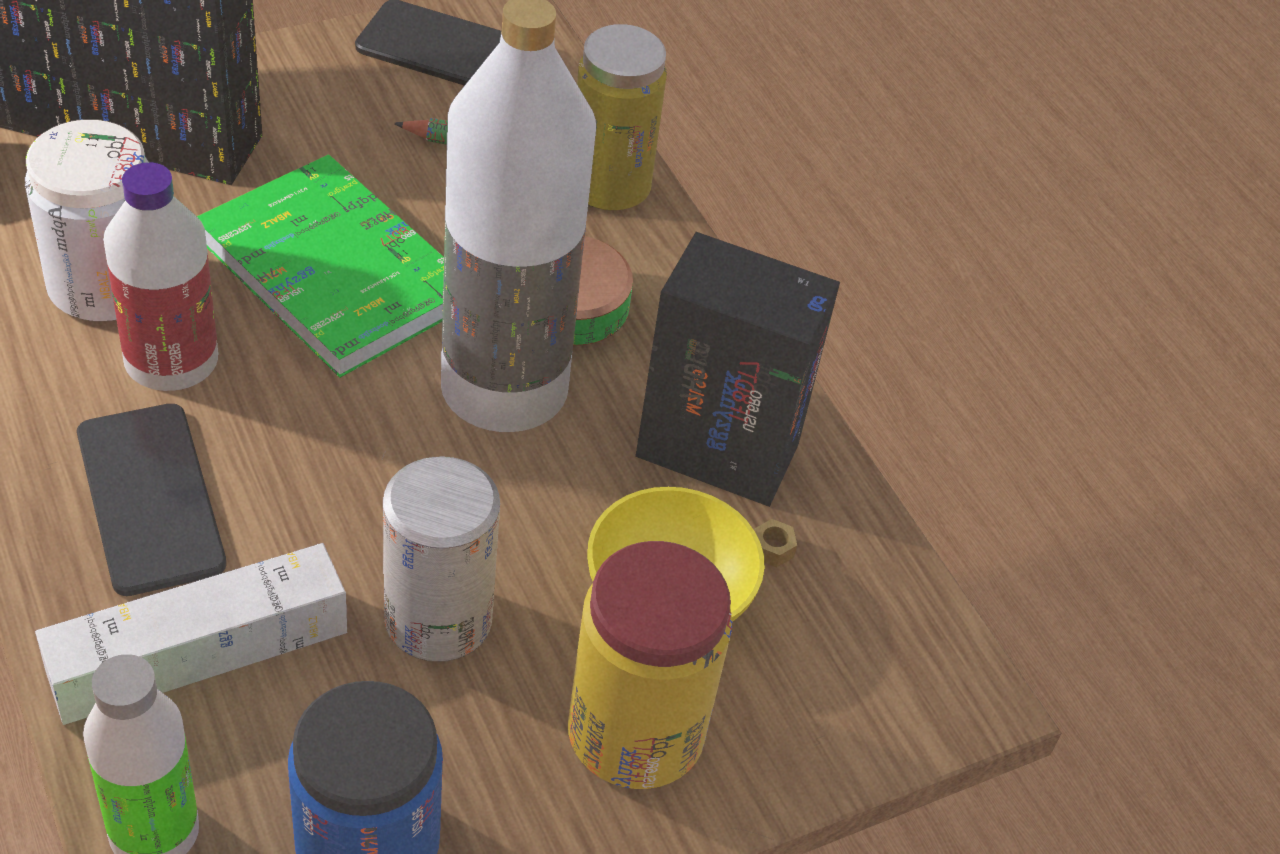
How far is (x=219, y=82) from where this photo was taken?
1.283m

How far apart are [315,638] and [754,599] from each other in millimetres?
275

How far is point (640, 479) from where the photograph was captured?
3.967 feet

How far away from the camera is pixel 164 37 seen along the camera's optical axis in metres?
1.265

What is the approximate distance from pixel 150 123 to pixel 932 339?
4.866ft

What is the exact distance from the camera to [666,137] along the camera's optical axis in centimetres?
282.3

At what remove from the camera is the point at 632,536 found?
116.2 cm

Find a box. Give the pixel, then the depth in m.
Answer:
[200,627], 1.047 m

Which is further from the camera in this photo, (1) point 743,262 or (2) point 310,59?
(2) point 310,59

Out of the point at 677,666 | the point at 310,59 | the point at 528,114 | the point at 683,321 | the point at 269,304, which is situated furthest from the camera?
the point at 310,59

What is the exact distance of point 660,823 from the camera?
1.042 metres

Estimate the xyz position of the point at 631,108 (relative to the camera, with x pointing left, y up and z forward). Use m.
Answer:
(0.006, 0.228, 1.300)

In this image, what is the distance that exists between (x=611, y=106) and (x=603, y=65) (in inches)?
1.23

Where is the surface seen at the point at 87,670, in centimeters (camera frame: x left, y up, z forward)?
(31.1, -13.7, 102.1)

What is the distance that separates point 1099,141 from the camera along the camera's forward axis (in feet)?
9.599

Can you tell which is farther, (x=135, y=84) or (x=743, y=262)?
(x=135, y=84)

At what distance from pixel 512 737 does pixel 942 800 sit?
3.731 feet

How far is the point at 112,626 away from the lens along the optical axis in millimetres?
1041
